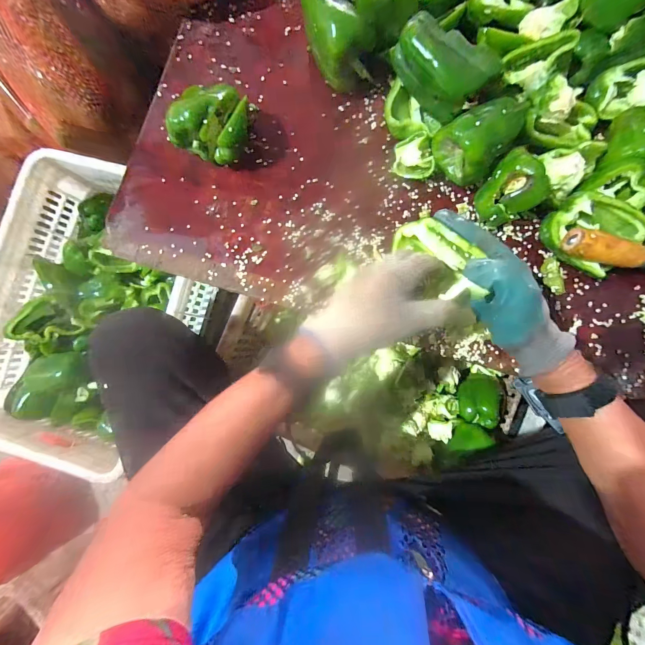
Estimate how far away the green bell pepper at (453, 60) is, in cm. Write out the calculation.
Endpoints: (406, 23), (477, 93)
Physical size ≈ 12.3 cm
Size in pixels = √((477 - 406)² + (93 - 23)²) = 100 px
Focal length ≈ 300 px
Distance = focal length × physical size / size in pixels = 300 × 12.3 / 100 = 36.9 cm
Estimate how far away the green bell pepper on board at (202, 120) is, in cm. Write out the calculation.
Endpoints: (164, 124), (249, 124)
Physical size ≈ 11.3 cm
Size in pixels = 249 - 164 = 85 px
Distance = focal length × physical size / size in pixels = 300 × 11.3 / 85 = 39.9 cm
